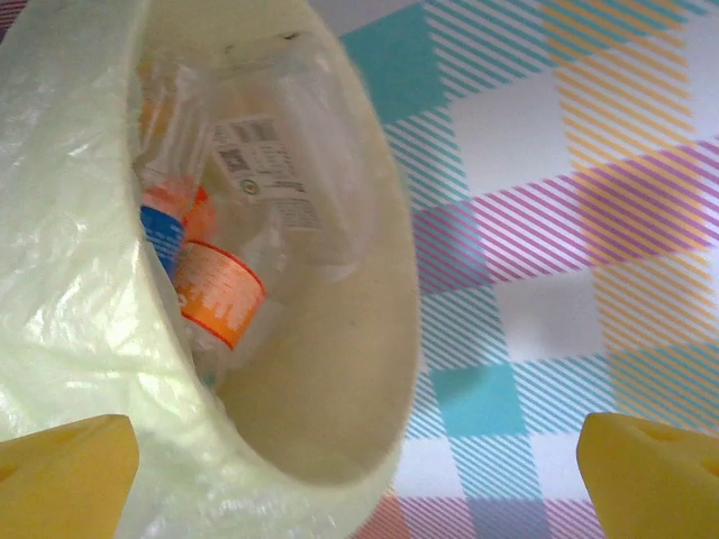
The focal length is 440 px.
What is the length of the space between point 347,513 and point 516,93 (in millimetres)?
342

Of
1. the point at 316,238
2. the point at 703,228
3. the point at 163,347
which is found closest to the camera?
the point at 163,347

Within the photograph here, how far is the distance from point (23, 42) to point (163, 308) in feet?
0.31

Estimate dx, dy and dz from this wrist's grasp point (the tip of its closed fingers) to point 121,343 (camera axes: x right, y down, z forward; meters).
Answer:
(-0.064, -0.015, 0.027)

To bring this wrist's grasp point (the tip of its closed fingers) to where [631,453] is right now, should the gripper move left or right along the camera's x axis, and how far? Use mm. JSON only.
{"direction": "right", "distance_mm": 49}

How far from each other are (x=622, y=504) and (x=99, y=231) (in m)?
0.13

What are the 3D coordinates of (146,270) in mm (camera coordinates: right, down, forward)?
(-55, 0, 117)

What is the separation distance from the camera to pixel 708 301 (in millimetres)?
374

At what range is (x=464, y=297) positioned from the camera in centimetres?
44.5

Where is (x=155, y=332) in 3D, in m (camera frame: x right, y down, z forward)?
(-0.054, 0.017, 0.119)

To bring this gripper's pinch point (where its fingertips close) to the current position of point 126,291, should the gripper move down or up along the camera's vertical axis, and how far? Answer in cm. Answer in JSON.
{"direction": "up", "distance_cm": 3.0}

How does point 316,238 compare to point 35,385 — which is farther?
point 316,238

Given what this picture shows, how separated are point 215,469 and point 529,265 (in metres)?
0.35

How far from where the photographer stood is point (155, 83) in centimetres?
18.9

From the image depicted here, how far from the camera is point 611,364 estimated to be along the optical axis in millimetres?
417

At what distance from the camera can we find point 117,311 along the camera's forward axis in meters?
0.12

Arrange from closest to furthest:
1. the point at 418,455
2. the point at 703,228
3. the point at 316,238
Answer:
the point at 316,238 < the point at 703,228 < the point at 418,455

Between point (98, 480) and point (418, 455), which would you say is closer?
point (98, 480)

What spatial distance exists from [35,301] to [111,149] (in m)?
0.05

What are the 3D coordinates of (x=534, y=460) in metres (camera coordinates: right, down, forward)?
(0.198, 0.208, 0.479)

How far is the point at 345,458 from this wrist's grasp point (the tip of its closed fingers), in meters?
0.15

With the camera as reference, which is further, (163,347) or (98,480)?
(163,347)

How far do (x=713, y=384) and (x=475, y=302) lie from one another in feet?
0.72

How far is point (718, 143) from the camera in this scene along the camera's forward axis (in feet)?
1.10

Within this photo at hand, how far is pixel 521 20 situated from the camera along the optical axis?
1.155ft

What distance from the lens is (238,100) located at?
0.768 ft

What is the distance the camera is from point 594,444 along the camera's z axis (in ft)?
0.29
